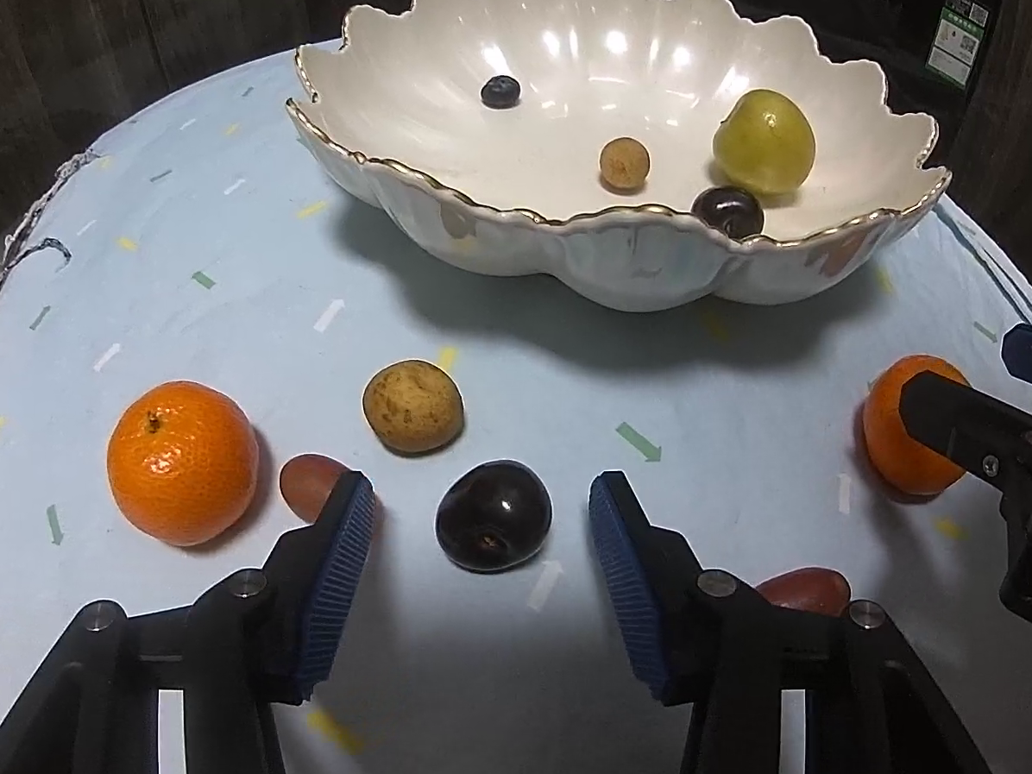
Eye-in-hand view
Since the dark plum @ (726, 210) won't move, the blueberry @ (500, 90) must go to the right in the image to meet it.
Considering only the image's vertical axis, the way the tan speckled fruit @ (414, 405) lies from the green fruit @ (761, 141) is down.
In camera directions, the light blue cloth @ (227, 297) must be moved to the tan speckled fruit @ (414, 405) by 83 mm right, 35 mm down and 55 mm back.
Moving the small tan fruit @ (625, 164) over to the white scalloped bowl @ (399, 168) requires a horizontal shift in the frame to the left.
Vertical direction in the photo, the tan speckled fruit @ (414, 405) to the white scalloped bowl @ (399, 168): up.
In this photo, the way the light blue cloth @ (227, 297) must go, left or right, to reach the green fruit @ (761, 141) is right.
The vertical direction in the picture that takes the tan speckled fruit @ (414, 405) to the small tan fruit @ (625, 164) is up.
